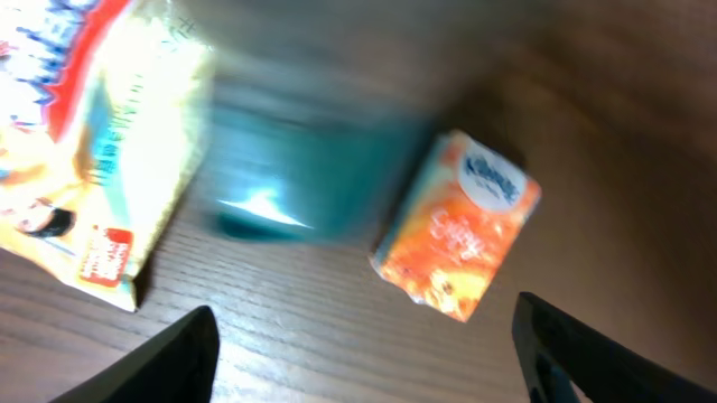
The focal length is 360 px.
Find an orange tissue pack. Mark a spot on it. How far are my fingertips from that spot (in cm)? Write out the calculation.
Where the fingertips would meet: pixel (354, 333), depth: about 9.5 cm
Orange tissue pack: pixel (456, 225), depth: about 16.7 cm
Forward = object depth - fingertip depth = 16.7 - 9.5 = 7.2 cm
Right of the fingertips: about 4.7 cm
Down from the fingertips: about -2.3 cm
Straight-line distance = sqrt(forward^2 + right^2 + down^2) = sqrt(7.2^2 + 4.7^2 + (-2.3)^2) = 8.9 cm
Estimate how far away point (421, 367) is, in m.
0.198
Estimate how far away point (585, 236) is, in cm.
20.3
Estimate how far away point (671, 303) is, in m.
0.211
